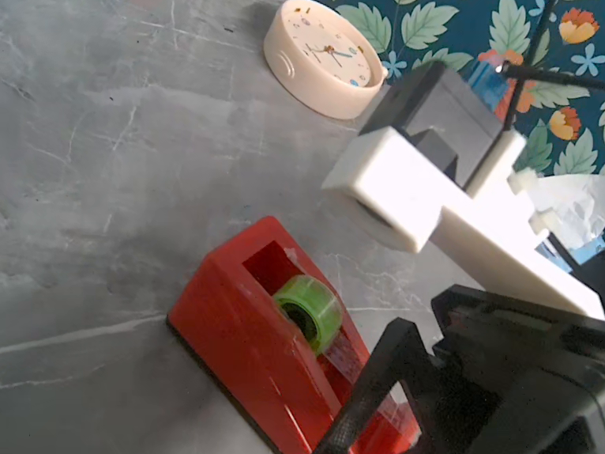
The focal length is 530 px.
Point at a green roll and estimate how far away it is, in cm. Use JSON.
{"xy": [309, 304], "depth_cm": 27.6}
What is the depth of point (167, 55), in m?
0.45
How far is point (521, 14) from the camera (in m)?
0.61
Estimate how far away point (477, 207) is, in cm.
15.5
